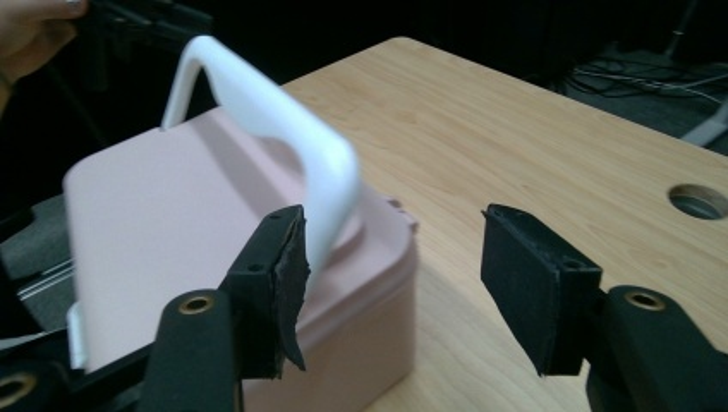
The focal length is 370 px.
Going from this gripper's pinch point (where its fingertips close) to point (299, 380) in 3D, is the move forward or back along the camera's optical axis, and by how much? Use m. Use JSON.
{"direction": "forward", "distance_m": 0.067}

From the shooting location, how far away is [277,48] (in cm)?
100.8

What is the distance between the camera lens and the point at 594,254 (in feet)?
1.073

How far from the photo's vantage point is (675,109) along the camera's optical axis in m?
1.515

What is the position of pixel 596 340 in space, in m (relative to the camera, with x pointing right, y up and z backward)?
(0.043, -0.025, -0.068)

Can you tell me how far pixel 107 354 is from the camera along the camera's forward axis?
0.537ft

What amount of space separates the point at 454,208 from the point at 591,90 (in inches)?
66.05

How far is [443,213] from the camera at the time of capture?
384 mm

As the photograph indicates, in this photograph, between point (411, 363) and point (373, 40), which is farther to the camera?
point (373, 40)

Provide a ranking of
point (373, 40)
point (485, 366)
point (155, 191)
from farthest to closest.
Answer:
point (373, 40), point (485, 366), point (155, 191)

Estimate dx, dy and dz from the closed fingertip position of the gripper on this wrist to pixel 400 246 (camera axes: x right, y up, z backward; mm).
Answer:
(9, -13, -67)

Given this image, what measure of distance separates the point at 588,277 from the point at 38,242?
1.688m

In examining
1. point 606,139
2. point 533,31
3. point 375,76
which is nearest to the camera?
point 606,139

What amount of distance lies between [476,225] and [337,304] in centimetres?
23.7

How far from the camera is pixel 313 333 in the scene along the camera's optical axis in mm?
165

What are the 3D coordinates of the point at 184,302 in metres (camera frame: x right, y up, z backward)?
(-0.031, -0.017, -0.065)

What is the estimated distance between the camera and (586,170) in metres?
0.402

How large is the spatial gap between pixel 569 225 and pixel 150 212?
35.0cm

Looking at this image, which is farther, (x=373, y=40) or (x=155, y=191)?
(x=373, y=40)

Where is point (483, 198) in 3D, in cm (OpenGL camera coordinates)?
(12.6, 0.8, -39.3)

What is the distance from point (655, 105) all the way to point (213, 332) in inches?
78.45

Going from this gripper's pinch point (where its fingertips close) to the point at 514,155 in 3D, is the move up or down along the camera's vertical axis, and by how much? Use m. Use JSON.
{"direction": "up", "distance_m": 0.065}

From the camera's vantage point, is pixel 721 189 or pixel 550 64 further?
pixel 550 64

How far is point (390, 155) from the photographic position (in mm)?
464

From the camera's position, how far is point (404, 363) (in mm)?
256

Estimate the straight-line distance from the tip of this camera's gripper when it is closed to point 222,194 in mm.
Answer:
152

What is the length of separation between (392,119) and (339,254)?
37.8 cm
